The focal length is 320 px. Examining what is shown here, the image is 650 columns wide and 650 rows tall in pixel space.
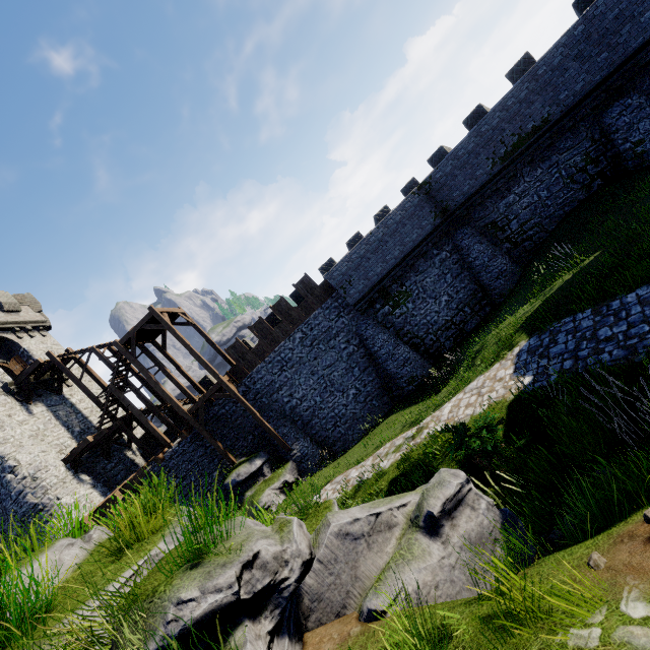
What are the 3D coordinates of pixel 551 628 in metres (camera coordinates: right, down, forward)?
(1.44, 1.92, 2.06)

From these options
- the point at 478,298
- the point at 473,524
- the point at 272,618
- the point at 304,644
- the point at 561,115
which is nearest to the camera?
the point at 272,618

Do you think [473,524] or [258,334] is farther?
[258,334]

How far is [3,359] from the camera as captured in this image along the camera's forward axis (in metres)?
22.8

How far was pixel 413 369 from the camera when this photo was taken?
760 inches

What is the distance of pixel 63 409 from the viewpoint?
22.0 m

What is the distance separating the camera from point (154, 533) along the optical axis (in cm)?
498

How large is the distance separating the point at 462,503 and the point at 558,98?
19113mm

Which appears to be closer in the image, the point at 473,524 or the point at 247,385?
the point at 473,524

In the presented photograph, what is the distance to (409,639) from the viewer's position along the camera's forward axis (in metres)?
2.64

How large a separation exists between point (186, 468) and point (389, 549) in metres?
19.1

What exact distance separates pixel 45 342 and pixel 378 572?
3107 centimetres

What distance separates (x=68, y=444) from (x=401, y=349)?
21.6 metres

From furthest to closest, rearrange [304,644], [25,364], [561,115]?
[25,364] > [561,115] > [304,644]

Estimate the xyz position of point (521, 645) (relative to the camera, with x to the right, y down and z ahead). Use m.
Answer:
(1.30, 2.12, 2.15)

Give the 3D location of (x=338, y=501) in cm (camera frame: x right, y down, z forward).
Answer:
(46, 593, 1095)

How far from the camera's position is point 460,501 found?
402 cm

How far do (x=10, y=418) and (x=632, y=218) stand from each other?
31.4m

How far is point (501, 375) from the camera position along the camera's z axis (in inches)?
384

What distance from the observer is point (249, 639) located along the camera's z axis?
2.73 metres

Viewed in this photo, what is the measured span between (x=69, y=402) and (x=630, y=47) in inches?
1420

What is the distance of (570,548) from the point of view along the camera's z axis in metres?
3.14

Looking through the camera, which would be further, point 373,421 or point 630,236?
point 373,421
